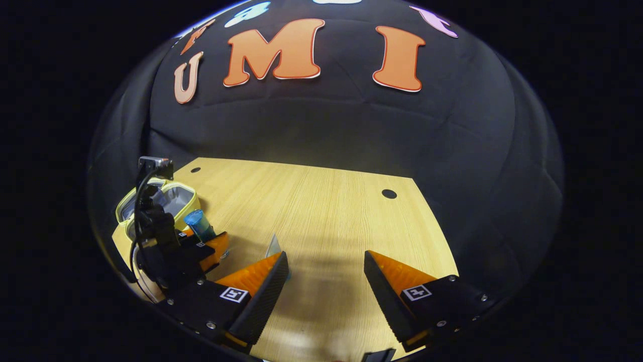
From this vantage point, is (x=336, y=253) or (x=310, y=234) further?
(x=310, y=234)

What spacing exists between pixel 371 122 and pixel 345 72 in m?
0.213

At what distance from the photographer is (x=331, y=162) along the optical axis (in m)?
0.626

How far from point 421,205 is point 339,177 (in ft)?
1.044

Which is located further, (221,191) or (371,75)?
(221,191)

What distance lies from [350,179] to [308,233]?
0.975 feet

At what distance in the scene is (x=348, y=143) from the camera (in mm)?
556

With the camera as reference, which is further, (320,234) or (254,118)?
(254,118)

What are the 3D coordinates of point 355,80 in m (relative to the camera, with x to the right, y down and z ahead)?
(0.101, -0.363, 0.389)

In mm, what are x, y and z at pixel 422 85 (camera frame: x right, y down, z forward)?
(326, -368, 349)

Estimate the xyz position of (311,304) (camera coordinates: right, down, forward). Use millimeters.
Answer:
(-19, 244, 214)

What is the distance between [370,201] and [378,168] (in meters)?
0.205

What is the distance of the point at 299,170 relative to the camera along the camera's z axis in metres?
0.626

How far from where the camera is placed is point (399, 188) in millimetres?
547

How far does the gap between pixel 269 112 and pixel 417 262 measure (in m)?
0.676

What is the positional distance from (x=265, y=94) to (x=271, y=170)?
1.089 feet

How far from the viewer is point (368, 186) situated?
0.551 metres

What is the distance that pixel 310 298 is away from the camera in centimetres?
22.6

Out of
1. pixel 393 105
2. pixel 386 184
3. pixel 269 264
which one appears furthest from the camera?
pixel 386 184

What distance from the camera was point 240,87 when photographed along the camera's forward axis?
0.421 meters

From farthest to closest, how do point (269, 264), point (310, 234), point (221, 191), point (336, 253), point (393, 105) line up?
1. point (221, 191)
2. point (393, 105)
3. point (310, 234)
4. point (336, 253)
5. point (269, 264)

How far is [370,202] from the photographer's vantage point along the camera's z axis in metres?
0.477

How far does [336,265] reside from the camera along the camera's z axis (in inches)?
11.71
